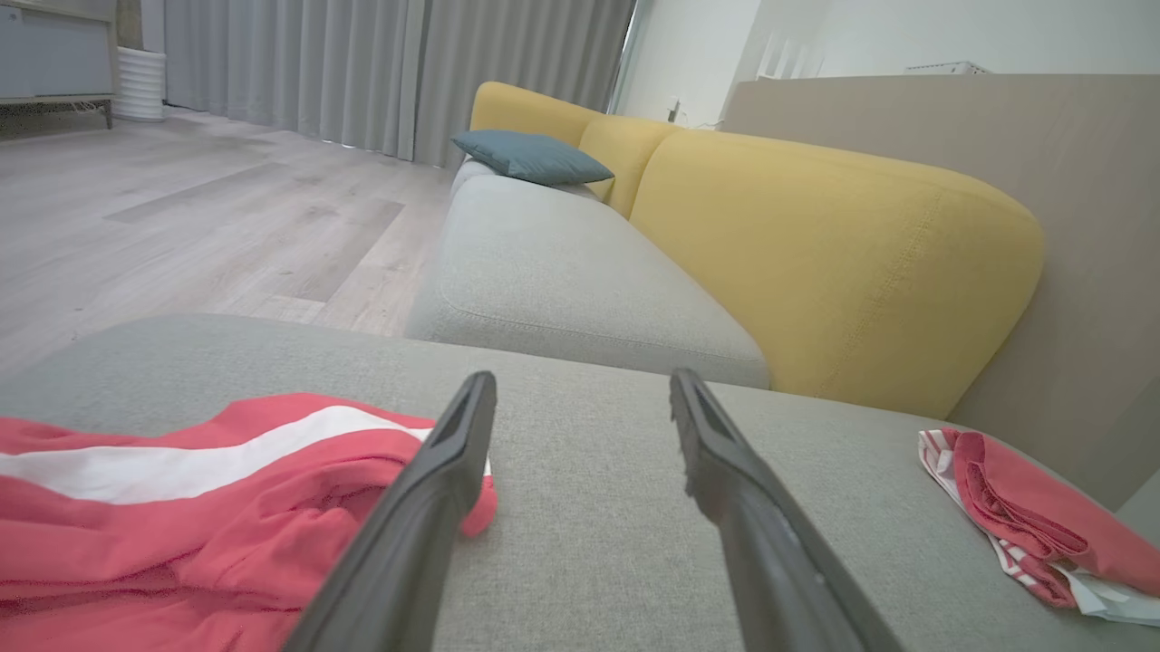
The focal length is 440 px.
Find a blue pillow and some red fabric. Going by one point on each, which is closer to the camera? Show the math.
Blue pillow: at (529, 157), depth ≈ 157.5 cm
Red fabric: at (187, 573), depth ≈ 15.7 cm
Comparison: 15.7 < 157.5
Closer to the camera: red fabric
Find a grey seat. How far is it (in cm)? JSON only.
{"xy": [590, 573], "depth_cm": 22.7}
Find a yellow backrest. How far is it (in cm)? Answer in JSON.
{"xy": [864, 254], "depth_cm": 63.4}
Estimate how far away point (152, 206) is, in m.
1.378
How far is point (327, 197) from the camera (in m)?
1.972
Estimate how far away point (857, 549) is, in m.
0.288
